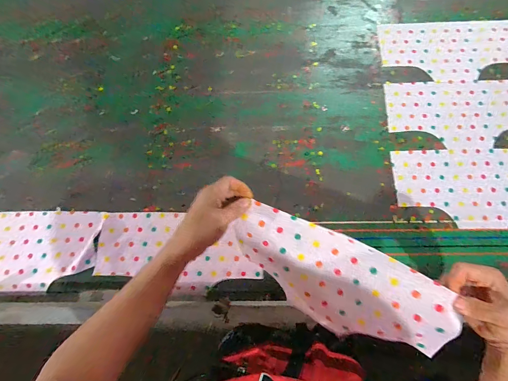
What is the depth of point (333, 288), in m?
0.406
